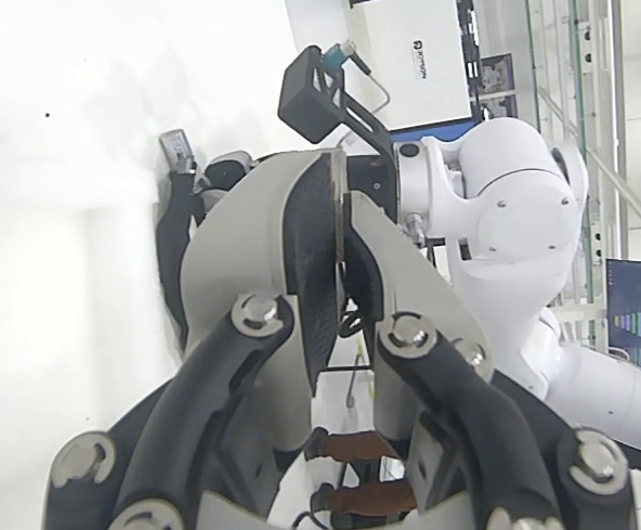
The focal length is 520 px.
Q1. please estimate depth for the spot at 33,377
Give it in centimetres.
A1. Roughly 24.6 centimetres from the viewpoint.

Q2. please estimate depth for the spot at 24,262
Give it in centimetres.
A2. Roughly 24.8 centimetres from the viewpoint.

Q3. please estimate depth for the spot at 226,321
Give it in centimetres.
A3. Roughly 9.6 centimetres from the viewpoint.

Q4. please estimate depth for the spot at 155,66
Give it in centimetres.
A4. Roughly 38.1 centimetres from the viewpoint.

Q5. please estimate depth for the spot at 260,51
Give it in centimetres.
A5. Roughly 58.5 centimetres from the viewpoint.

Q6. please estimate depth for the spot at 101,142
Give it in centimetres.
A6. Roughly 31.7 centimetres from the viewpoint.

